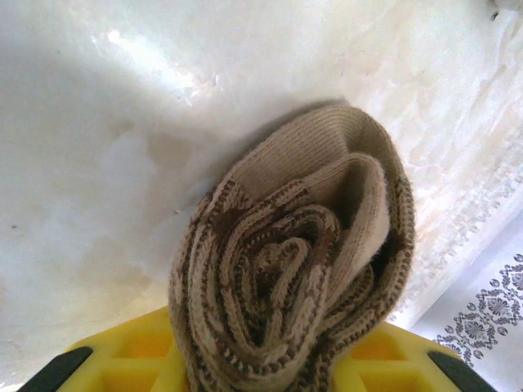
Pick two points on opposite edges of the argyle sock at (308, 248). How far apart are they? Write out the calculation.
Real span ≈ 4.8 cm
Edge pixels: (181, 248), (413, 248)
Span in the image = 413 − 181 = 232 px
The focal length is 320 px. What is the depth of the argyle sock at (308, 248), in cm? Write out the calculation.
Distance from the camera = focal length × real span / span in the image = 320 × 4.8 / 232 = 6.6 cm
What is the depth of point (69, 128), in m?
0.051
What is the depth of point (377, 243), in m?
0.064
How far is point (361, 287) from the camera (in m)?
0.065
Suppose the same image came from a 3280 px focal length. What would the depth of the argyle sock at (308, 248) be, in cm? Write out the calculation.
Distance from the camera = focal length × real span / span in the image = 3280 × 4.8 / 232 = 67.9 cm
